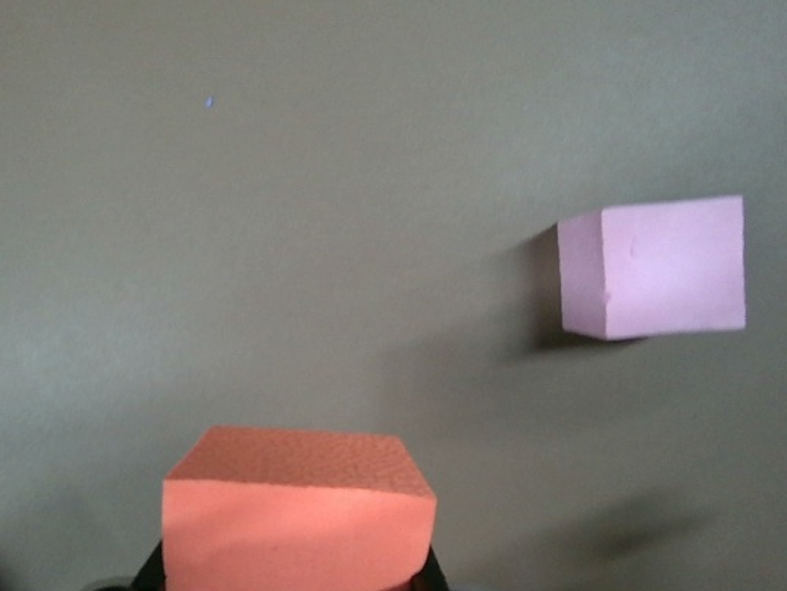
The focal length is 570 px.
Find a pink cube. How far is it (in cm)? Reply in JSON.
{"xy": [646, 269], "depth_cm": 25.6}
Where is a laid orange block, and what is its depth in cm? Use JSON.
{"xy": [297, 531], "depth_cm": 12.2}
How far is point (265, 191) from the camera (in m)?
0.317
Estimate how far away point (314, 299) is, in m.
0.323
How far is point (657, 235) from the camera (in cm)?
25.4
